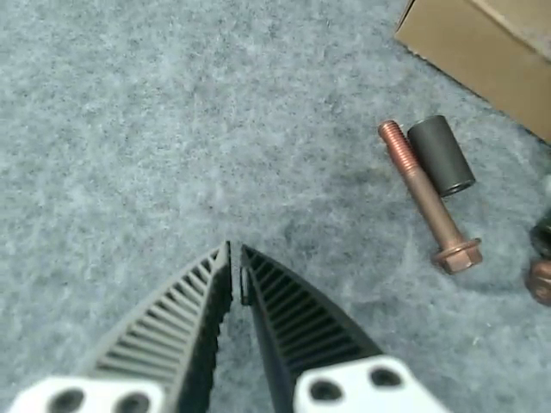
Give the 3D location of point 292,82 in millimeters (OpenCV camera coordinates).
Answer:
(9, -66, 203)

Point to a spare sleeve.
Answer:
(441, 157)

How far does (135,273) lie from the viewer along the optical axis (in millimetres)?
158

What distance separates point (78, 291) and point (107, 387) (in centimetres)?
9.6

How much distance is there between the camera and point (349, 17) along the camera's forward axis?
22.4cm

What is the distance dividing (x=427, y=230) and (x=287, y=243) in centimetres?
6.4

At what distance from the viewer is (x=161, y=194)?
17.1 cm

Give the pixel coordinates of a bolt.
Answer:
(426, 202)

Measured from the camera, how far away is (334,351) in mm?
84

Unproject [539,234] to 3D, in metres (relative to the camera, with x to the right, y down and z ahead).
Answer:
(0.116, 0.012, 0.171)

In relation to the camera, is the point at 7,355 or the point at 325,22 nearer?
the point at 7,355

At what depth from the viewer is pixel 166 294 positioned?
10.4cm

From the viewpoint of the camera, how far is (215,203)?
17.1cm

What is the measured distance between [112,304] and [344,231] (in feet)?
0.328

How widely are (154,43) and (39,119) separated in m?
0.068

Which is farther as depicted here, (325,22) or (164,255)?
(325,22)

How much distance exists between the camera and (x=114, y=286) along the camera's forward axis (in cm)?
15.6

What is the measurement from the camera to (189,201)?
0.170 meters
